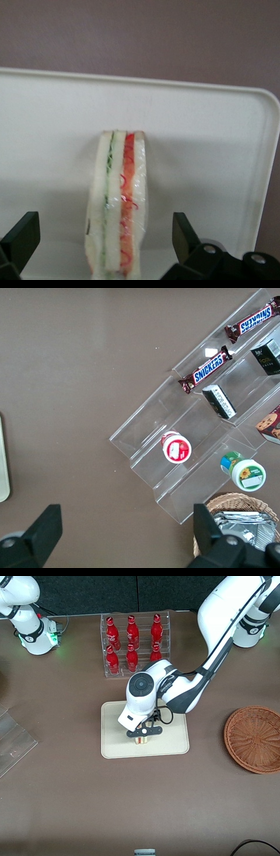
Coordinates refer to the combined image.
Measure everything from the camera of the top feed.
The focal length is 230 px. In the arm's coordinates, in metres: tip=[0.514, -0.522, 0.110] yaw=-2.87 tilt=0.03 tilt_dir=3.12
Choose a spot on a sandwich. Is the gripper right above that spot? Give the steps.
Sandwich: pixel (118, 204)
Where the gripper would land: (109, 200)
Error right in the picture ≈ 0.007 m
Error up in the picture ≈ -0.004 m
Picture right, in the arm's axes = (cos(yaw), sin(yaw)) = (cos(-2.87), sin(-2.87)) = (-0.963, -0.268)
Picture up, in the arm's axes = (-sin(yaw), cos(yaw)) = (0.268, -0.963)
Move = error right * picture right + error up * picture up = 0.007 * (-0.963, -0.268) + (-0.004) * (0.268, -0.963) = (-0.008, 0.002) m
Goal = tip + move = (0.514, -0.522) + (-0.008, 0.002) = (0.506, -0.520) m
Length of the move = sqrt((-0.008)^2 + 0.002^2) = 0.008 m
Lined up (within 0.02 m)? 0.008 < 0.02, so yes
